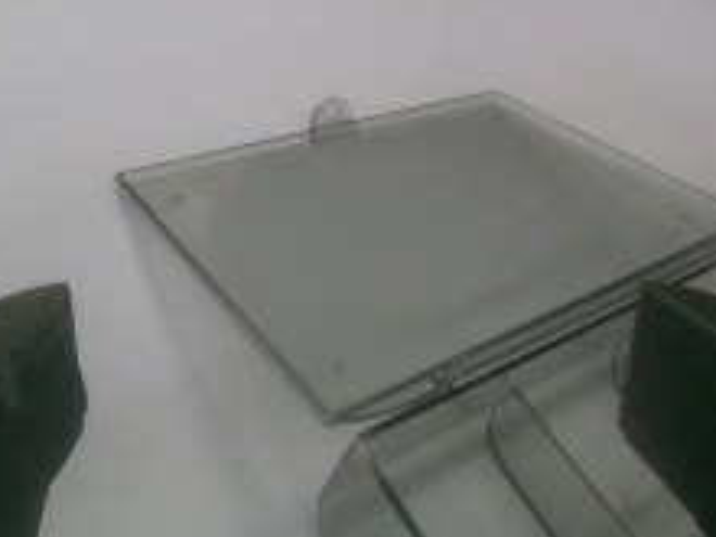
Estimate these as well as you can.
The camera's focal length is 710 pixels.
The 3D distance between the lid at (424, 229) and the spot at (551, 437) comes to eighty-six millimetres.
The 3D distance between the spot at (63, 486) and the spot at (167, 532) comes to twenty-eight millimetres.
The 3D distance between the spot at (43, 187) and the spot at (320, 463) comes to one hundred twenty-four millimetres.
The 3D distance between the spot at (109, 66) and the spot at (470, 327) comes to one hundred sixty-seven millimetres.
In camera coordinates, the spot at (320, 463) has a depth of one hundred ninety-one millimetres.
Between the lid at (424, 229) and the spot at (167, 532), the one that comes first in depth is the spot at (167, 532).
